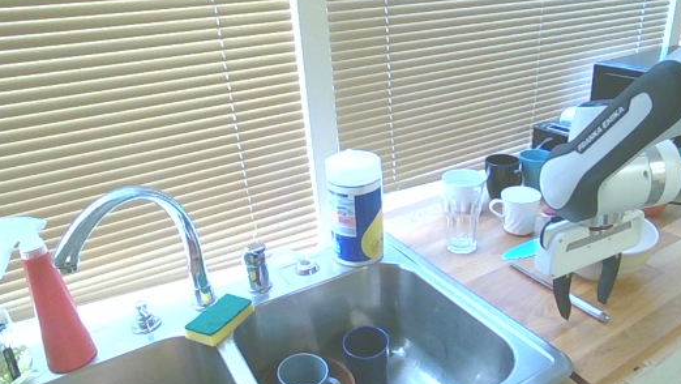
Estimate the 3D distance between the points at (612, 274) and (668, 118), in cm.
42.2
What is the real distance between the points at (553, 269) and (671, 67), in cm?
36.3
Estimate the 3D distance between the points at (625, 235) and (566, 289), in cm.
12.8
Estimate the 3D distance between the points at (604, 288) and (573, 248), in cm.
14.2
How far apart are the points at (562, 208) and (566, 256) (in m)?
0.162
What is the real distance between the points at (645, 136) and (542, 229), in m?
0.261
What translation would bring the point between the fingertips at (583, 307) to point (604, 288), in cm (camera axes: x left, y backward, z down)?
-3.6, -0.3, -3.2
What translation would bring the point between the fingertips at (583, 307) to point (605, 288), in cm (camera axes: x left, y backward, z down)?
-3.7, 0.0, -3.3
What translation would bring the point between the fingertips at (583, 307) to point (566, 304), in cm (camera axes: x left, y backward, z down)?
4.3, 4.0, -1.3
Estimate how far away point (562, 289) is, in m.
0.806
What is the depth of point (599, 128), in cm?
57.1
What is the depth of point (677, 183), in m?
0.638
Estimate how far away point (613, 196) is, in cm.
62.6
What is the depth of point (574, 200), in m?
0.623
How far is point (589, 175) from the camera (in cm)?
59.3
